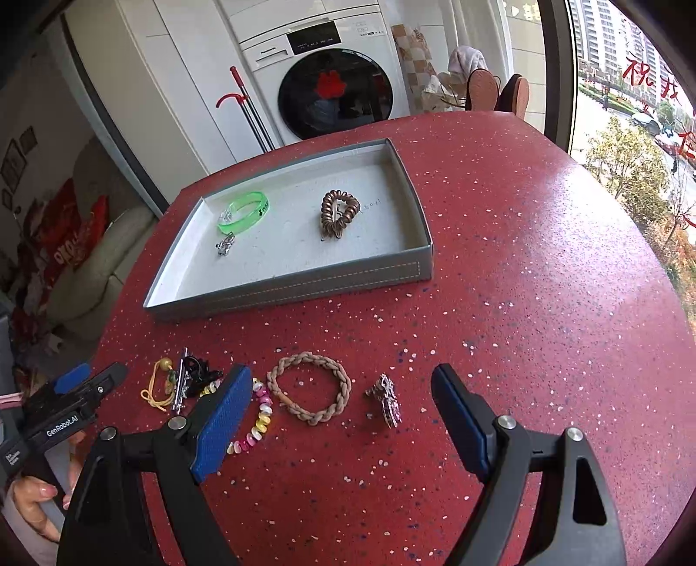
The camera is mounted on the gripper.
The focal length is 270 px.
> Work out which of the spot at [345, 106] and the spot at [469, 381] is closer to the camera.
spot at [469, 381]
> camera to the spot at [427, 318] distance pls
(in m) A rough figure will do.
0.19
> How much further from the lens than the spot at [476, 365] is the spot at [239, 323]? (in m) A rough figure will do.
0.08
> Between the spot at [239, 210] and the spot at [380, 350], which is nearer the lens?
spot at [380, 350]
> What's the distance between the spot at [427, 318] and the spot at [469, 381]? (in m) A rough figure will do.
0.05
